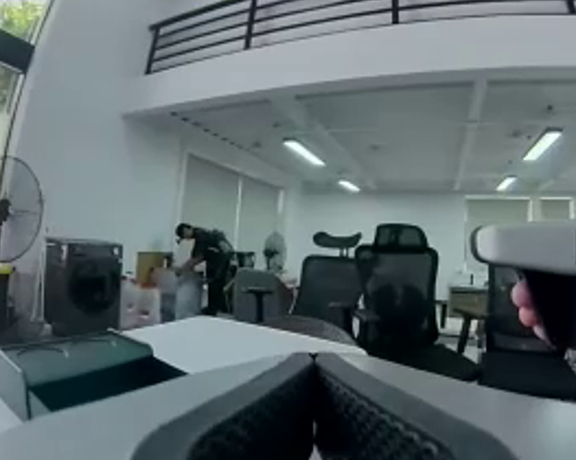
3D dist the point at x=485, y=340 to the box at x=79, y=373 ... 2.0 m.
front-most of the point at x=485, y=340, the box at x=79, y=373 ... The box at x=79, y=373.
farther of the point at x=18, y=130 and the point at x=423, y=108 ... The point at x=423, y=108.
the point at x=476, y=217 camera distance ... 6.6 m.
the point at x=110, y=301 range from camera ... 3.2 m.
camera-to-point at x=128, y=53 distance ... 3.9 m.
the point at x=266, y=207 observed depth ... 7.4 m.
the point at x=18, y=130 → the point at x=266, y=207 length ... 5.2 m.
